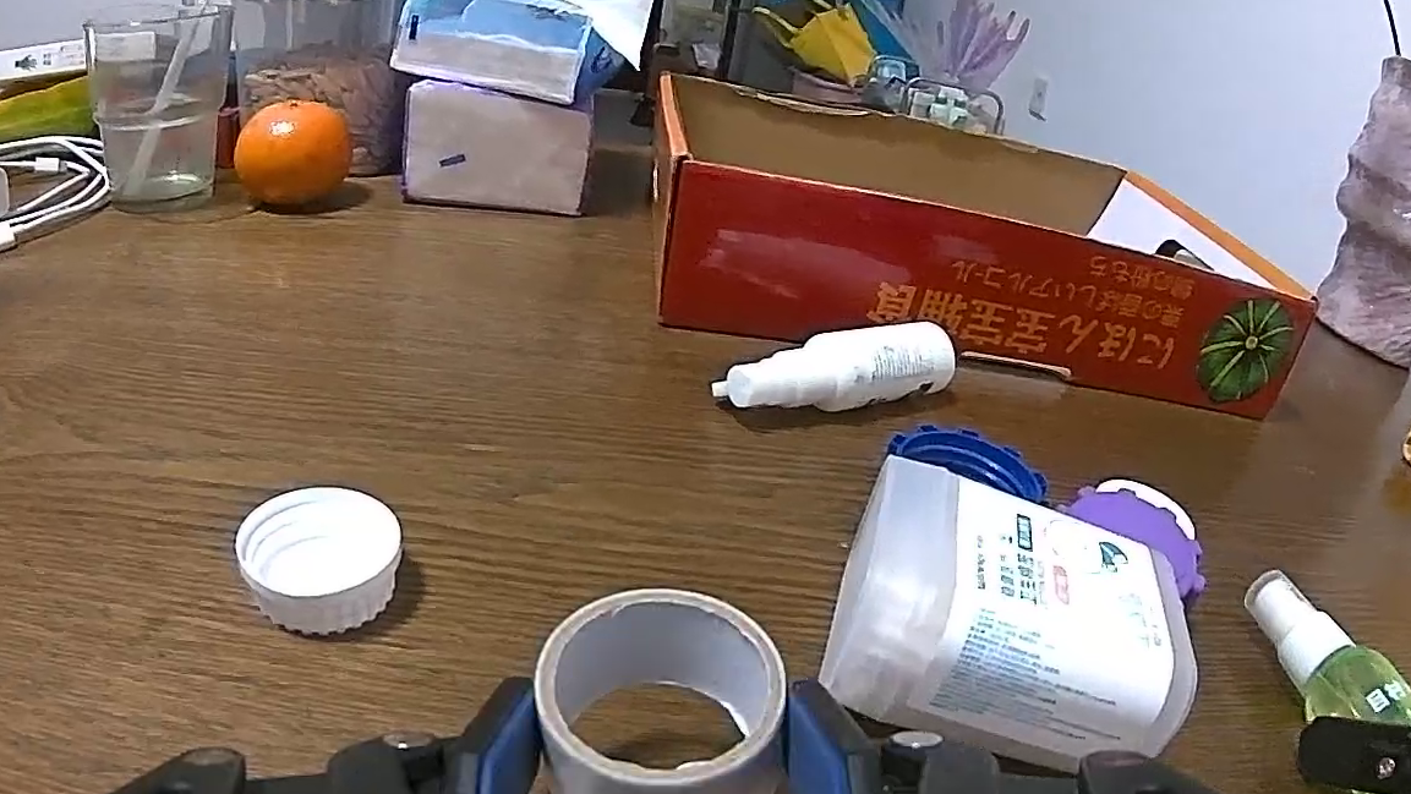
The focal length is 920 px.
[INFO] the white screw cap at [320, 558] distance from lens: 21 centimetres
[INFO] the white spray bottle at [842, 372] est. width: 3 centimetres
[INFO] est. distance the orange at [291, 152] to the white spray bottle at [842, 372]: 31 centimetres
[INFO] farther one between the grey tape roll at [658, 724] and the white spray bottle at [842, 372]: The white spray bottle
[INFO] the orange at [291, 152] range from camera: 43 centimetres
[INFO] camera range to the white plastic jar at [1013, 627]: 18 centimetres
